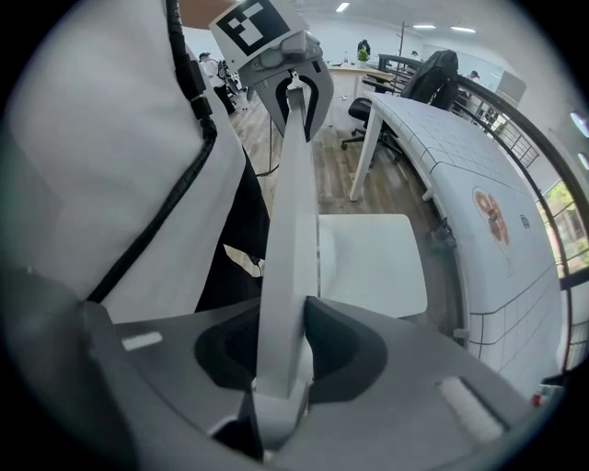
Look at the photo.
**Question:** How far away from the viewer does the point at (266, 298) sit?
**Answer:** 7.0 cm.

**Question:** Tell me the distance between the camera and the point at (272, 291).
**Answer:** 7.1 cm.

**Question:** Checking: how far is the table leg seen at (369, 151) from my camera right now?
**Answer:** 65.0 cm.

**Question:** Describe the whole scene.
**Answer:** A fisheye view looks past a grey gripper into a bright office-like room with a wood-look floor. A table with a white grid-patterned top stands on the right beside a dark railing, and white material with a black cable fills the left. Black office chairs, a desk and people can be seen further back.

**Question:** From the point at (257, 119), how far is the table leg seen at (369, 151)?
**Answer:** 243.7 cm.

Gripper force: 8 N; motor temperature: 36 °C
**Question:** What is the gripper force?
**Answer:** 8 N

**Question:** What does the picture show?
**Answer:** It shows a wide-angle view from a grey gripper in a bright room with a white grid-patterned table, office chairs and people in the background.

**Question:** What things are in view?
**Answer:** A grey gripper with a black-and-white marker, a white table with a grid pattern, a white square surface, black office chairs, a railing and a few people in the background.

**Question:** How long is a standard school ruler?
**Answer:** A standard school ruler is about 30 centimetres long.

